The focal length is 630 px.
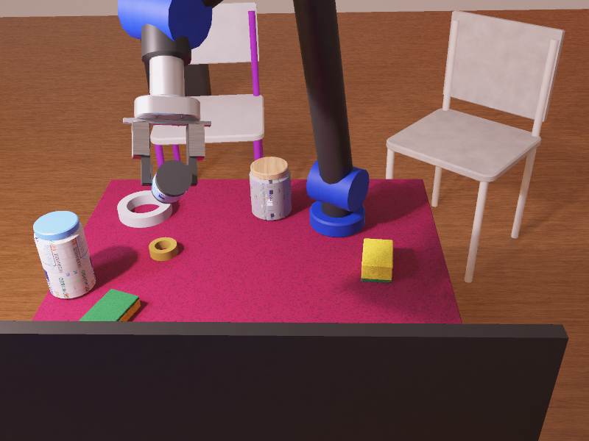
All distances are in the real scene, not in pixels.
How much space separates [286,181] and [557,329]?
744 millimetres

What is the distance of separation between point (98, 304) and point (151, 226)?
0.28 metres

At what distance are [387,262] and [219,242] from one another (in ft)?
1.15

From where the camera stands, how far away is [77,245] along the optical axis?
3.587 ft

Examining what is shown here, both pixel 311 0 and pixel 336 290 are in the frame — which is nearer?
pixel 311 0

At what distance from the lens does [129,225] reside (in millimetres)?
1333

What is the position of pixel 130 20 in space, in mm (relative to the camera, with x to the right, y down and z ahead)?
(-226, -277, 864)

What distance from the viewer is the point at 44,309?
1116 millimetres

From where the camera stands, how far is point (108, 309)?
1.08 metres

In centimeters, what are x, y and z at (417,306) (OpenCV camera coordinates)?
(21.7, 15.1, 110.1)

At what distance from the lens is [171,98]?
0.84 meters

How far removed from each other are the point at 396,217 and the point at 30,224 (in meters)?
1.97

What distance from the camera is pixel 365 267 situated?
1.14 meters

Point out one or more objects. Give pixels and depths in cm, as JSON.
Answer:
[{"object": "jar", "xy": [270, 188], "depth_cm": 129.0}, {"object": "sponge", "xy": [113, 307], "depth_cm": 108.0}]

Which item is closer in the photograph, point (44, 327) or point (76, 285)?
point (44, 327)

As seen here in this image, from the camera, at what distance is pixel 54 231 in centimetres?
106.3

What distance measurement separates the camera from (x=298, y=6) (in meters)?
0.99

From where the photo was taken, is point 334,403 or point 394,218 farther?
point 394,218
